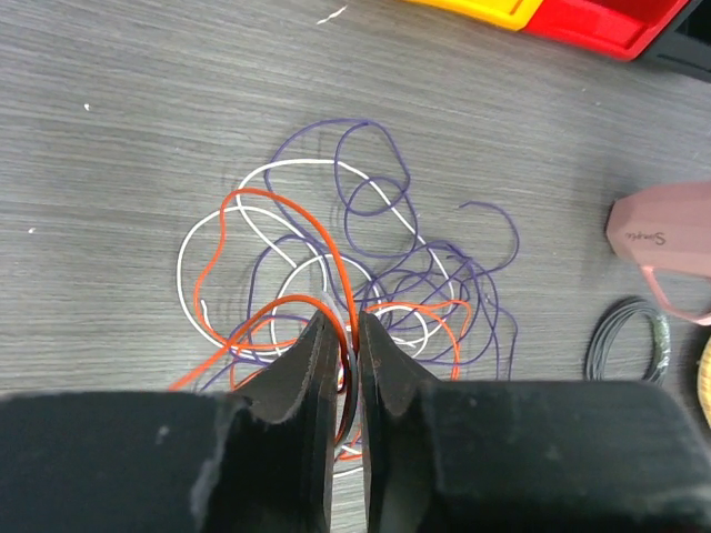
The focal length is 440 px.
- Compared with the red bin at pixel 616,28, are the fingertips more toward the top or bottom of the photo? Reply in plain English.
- The fingertips are closer to the bottom edge than the red bin at pixel 616,28.
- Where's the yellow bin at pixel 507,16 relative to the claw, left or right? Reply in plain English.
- With respect to the fingers, the yellow bin at pixel 507,16 is located on the right.
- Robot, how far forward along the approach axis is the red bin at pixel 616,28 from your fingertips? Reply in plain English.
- Projected onto the approach axis, the distance from the fingertips to the red bin at pixel 616,28 comes to 27.0 cm.
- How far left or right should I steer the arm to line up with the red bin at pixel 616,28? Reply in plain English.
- Taken left-right from the claw, the red bin at pixel 616,28 is located 20.5 cm right.
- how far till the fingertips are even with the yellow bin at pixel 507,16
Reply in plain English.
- In the gripper's forward direction, the gap from the tips to the yellow bin at pixel 507,16 measures 24.4 cm.
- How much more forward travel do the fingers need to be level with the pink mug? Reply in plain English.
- The forward distance from the fingertips along the approach axis to the pink mug is 16.9 cm.
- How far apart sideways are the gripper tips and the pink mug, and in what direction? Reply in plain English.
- The TCP must translate sideways to align with the pink mug, by 25.2 cm right.
